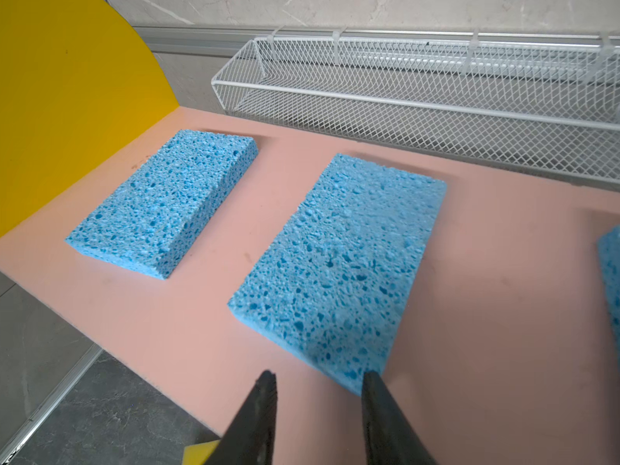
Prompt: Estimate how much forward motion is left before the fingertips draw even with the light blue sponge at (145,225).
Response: 9.0 cm.

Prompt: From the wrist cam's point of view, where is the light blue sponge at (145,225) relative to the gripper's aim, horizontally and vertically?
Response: Left 10.9 cm / up 1.6 cm.

